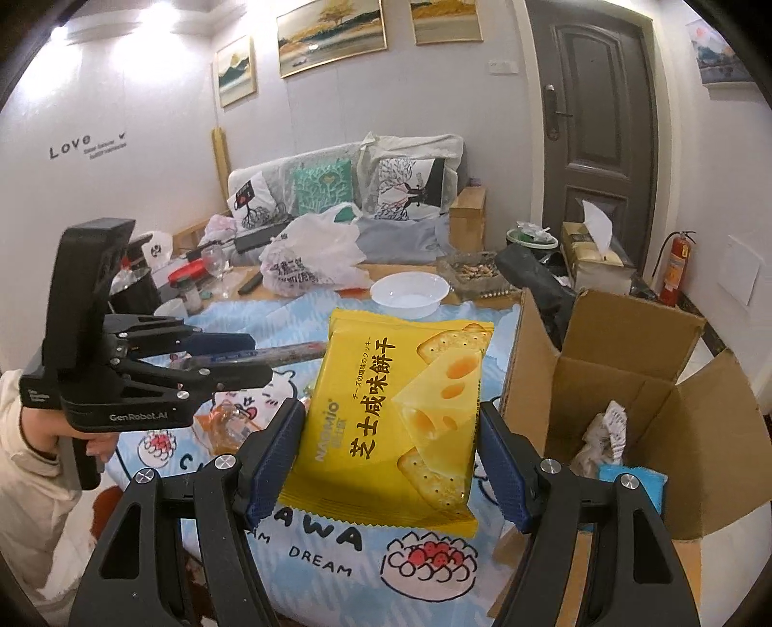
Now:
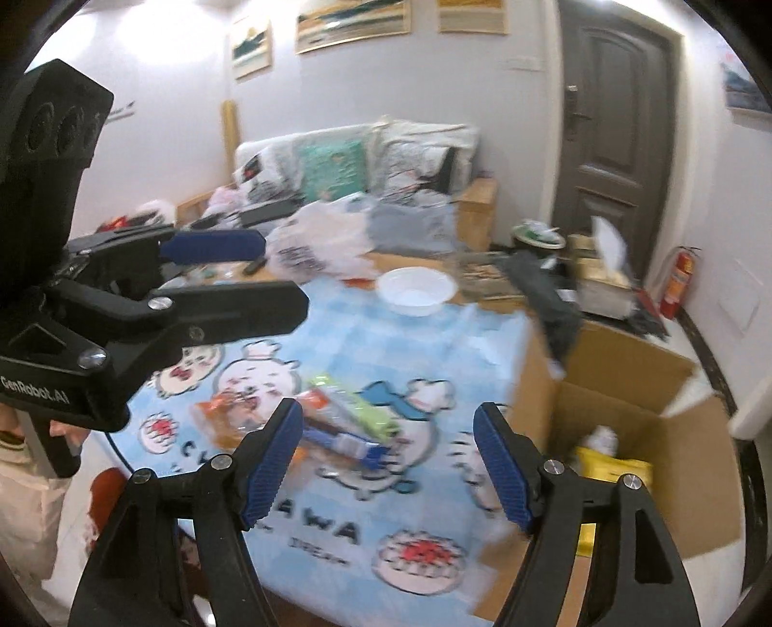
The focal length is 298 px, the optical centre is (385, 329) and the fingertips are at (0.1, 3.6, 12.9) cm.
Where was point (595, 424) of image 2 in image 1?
[603, 400]
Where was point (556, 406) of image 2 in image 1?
[559, 386]
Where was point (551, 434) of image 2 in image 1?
[555, 419]
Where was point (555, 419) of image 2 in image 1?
[559, 401]
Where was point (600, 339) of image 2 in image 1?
[598, 305]
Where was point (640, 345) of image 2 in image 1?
[641, 306]
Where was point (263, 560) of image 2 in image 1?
[262, 570]
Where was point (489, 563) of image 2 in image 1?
[506, 561]
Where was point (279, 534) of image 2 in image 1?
[277, 543]
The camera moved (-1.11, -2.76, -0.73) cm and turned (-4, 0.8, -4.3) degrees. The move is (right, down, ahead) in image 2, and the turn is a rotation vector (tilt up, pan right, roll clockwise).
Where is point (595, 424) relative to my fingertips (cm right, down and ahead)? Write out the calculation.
In image 1: (603, 400)
Lens distortion: too large to triangulate
Estimated depth ≈ 23.3 cm
Right of the camera ≈ 21.1 cm
Down from the camera ≈ 9.6 cm
Offset = (right, down, depth) - fingertips = (21.1, 9.6, 23.3) - (0.1, 3.6, 12.9) = (21.0, 6.0, 10.4) cm
Between the fingers? no
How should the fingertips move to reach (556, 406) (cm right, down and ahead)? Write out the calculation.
In image 1: (559, 386)
Lens distortion: too large to triangulate
Estimated depth ≈ 25.1 cm
Right of the camera ≈ 16.8 cm
Down from the camera ≈ 7.6 cm
Offset = (right, down, depth) - fingertips = (16.8, 7.6, 25.1) - (0.1, 3.6, 12.9) = (16.7, 4.0, 12.2) cm
Between the fingers? no
